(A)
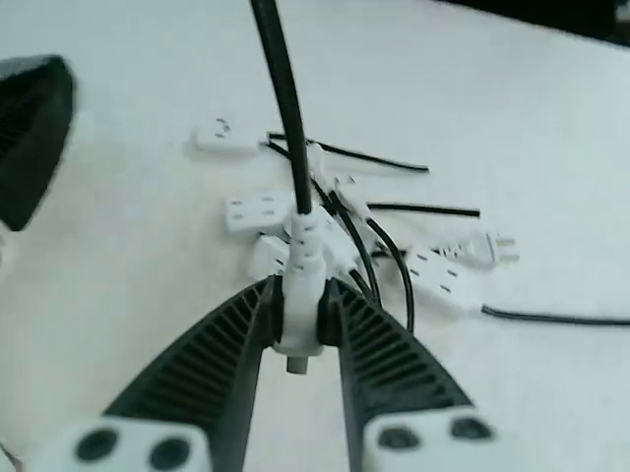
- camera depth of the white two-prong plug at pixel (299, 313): 13 centimetres.
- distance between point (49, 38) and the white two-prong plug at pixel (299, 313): 45 centimetres.
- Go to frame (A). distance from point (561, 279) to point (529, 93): 17 centimetres.
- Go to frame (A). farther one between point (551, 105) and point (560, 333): Point (551, 105).
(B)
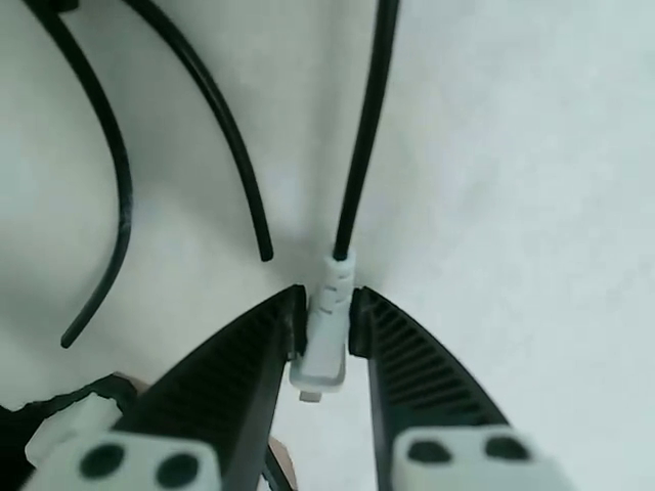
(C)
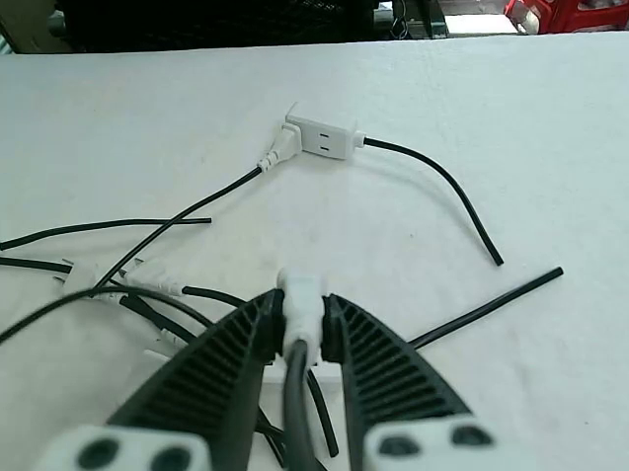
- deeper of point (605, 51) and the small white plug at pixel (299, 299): Point (605, 51).
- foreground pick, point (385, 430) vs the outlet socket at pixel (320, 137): Point (385, 430).
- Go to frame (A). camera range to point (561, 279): 30 centimetres.
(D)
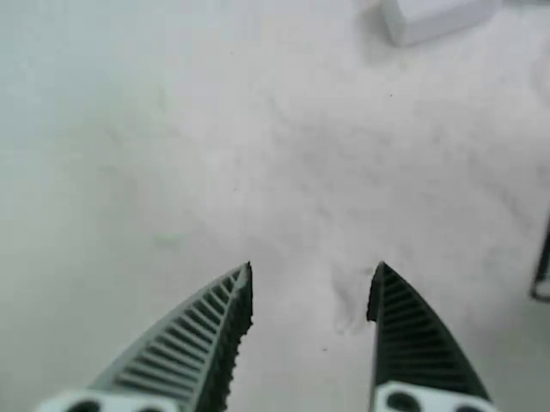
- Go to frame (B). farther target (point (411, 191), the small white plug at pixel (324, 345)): The small white plug at pixel (324, 345).
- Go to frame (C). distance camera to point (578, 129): 32 centimetres.
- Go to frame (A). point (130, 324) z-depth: 30 centimetres.
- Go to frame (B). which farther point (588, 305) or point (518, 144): Point (588, 305).
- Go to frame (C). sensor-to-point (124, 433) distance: 7 centimetres.
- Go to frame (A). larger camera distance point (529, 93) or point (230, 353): Point (529, 93).
